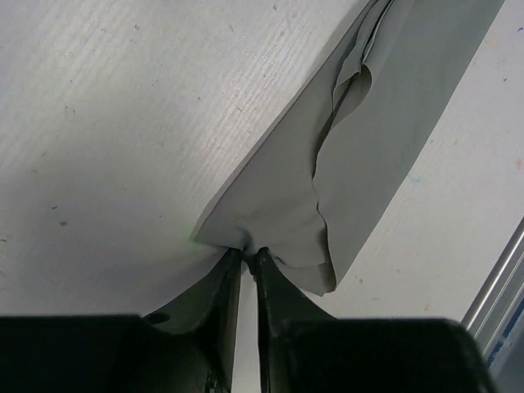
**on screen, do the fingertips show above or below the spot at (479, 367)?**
above

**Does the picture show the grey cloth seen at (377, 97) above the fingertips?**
yes

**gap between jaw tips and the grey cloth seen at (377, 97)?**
approx. 10.4cm

